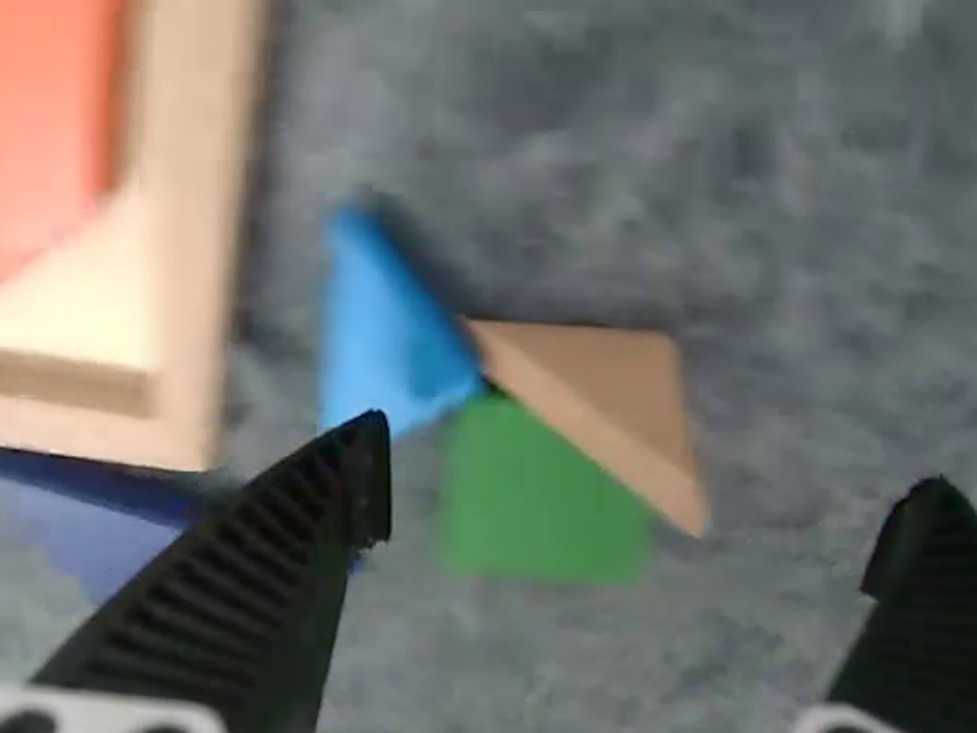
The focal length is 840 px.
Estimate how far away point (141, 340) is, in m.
0.15
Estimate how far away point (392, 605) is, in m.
0.17
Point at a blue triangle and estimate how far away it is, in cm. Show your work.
Location: (380, 338)
Edges: (402, 247), (402, 435)
Size in pixels = 435 - 247 = 188 px
Actual size: about 3.2 cm
Depth = focal length * actual size / size in pixels = 840 * 3.2 / 188 = 14.3 cm
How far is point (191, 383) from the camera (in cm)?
14.8
